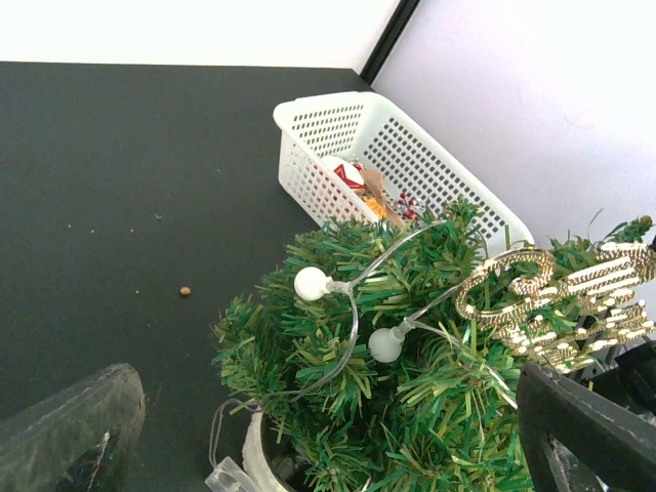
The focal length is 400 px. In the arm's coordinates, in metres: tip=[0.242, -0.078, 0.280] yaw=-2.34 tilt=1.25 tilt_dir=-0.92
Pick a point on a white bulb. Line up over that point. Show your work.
White bulb: pixel (311, 282)
Spot straight below the gripper: below the picture
Offset right in the picture ≈ 0.010 m
Offset up in the picture ≈ 0.073 m
Picture right, in the arm's axes = (cos(yaw), sin(yaw)) = (cos(-2.34), sin(-2.34)) = (-0.696, -0.718)
Picture up, in the arm's axes = (-sin(yaw), cos(yaw)) = (0.718, -0.696)
Move = offset right × picture right + offset up × picture up = 0.010 × (-0.696, -0.718) + 0.073 × (0.718, -0.696) = (0.045, -0.058) m
New position = tip + move = (0.242, -0.078) + (0.045, -0.058) = (0.287, -0.136) m
Distance to move = √(0.045² + (-0.058)²) = 0.073 m
Already lined up (within 0.02 m)? 0.073 ≥ 0.02, so no
